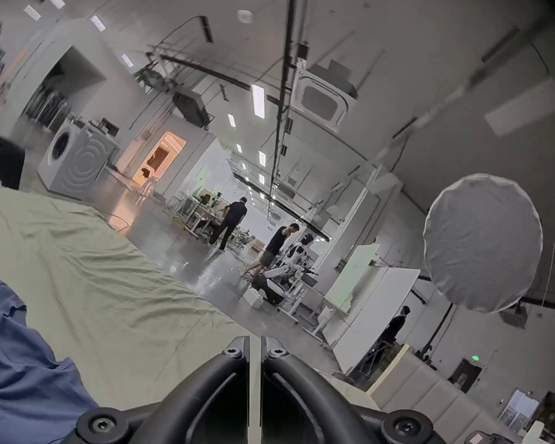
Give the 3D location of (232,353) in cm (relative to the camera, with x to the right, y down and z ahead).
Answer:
(-1.8, 5.6, 7.9)

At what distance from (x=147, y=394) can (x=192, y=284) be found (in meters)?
2.311

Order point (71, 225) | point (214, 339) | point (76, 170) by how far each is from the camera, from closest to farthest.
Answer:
point (71, 225), point (214, 339), point (76, 170)

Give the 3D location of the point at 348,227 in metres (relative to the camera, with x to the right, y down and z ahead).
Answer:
(1.587, 0.108, 4.667)

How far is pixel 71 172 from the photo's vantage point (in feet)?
5.231

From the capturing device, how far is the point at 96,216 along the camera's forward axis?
639mm

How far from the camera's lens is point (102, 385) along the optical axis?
19.9 centimetres

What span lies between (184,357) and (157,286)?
0.331 meters

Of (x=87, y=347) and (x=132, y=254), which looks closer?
(x=87, y=347)

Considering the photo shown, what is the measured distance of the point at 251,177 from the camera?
6.479 m

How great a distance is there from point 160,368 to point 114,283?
11.10 inches

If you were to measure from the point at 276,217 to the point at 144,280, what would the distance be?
233.45 inches

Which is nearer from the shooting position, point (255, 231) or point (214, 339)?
point (214, 339)

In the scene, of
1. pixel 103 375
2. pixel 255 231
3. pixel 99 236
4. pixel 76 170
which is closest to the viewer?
pixel 103 375

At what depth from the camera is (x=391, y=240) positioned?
15.863ft

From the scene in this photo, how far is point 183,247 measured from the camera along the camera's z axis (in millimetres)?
3331

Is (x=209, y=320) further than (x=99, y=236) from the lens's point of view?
Yes

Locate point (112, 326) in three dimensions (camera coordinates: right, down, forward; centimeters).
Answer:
(-36.8, 22.8, 34.3)

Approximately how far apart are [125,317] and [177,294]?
38.8 cm

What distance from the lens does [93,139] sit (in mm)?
1623

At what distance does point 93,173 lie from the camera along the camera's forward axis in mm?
1894

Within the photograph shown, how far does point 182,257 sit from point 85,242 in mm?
2614

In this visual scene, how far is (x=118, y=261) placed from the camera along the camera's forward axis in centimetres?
57.8
